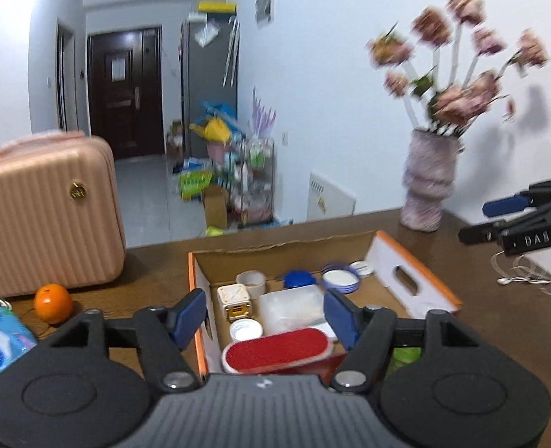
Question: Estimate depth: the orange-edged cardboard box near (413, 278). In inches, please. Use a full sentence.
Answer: The orange-edged cardboard box near (413, 278) sits 16.5 in from the camera.

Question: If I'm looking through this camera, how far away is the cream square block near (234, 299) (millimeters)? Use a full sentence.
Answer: From where the picture was taken, the cream square block near (234, 299) is about 394 mm away.

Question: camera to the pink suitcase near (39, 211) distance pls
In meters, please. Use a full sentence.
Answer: The camera sees the pink suitcase near (39, 211) at a depth of 0.334 m.

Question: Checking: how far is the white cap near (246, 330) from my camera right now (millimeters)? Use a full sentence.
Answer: Along the camera's viewing axis, the white cap near (246, 330) is 366 mm out.

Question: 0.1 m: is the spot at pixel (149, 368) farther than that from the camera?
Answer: no

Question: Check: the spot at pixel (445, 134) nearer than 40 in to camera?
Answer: yes

